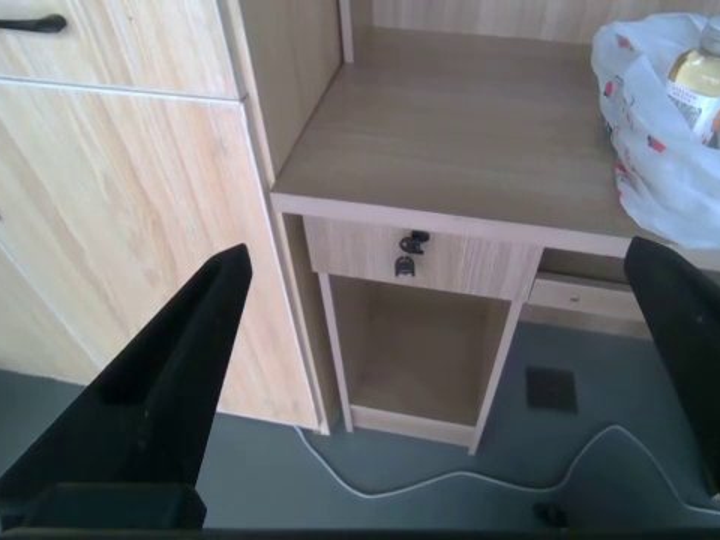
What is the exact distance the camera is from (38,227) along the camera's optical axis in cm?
69.6

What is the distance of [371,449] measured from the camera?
3.402ft

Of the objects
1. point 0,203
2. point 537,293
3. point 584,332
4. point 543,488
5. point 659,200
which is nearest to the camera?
point 659,200

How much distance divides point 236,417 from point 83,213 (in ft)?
1.955

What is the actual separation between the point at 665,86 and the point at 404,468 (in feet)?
2.722

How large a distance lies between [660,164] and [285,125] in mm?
410

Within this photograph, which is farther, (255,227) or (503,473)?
(503,473)

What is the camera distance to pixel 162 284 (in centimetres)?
73.7

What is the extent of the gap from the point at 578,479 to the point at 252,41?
3.259 ft

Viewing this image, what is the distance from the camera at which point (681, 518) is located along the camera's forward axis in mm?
927

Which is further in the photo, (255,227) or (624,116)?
(255,227)

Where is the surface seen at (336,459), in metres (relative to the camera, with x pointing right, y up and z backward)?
(-0.048, -0.400, -1.027)

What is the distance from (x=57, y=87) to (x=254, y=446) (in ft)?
2.551

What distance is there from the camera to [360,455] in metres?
1.031

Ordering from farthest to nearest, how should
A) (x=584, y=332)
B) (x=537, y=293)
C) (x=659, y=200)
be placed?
(x=584, y=332)
(x=537, y=293)
(x=659, y=200)

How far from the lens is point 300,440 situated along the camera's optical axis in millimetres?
1054

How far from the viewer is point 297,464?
1023mm

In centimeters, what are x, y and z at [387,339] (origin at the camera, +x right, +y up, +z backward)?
(6.2, -15.5, -107.4)

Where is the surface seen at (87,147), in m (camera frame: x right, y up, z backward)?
(-0.306, 0.138, -0.572)

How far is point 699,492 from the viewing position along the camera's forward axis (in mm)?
952

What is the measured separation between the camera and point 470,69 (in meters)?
0.741

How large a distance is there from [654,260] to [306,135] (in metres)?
0.567

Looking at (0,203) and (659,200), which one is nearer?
(659,200)
